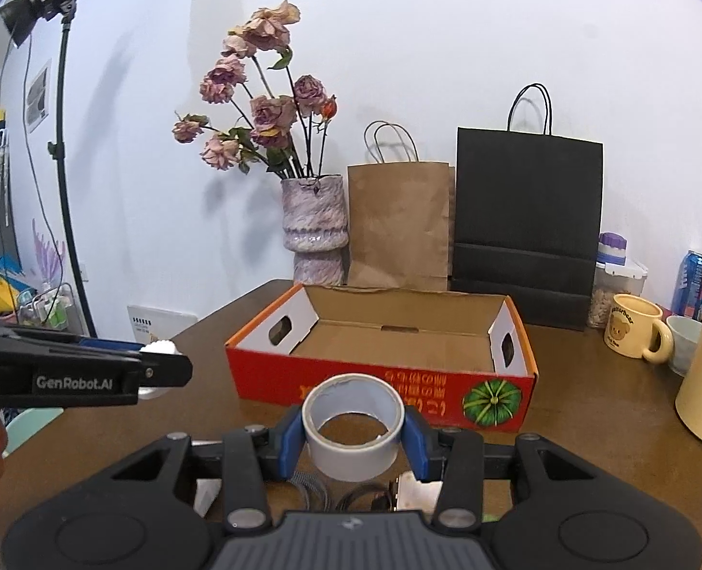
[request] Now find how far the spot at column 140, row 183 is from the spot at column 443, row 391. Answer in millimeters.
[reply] 1131 mm
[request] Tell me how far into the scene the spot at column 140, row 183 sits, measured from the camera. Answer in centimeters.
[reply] 100.6 cm
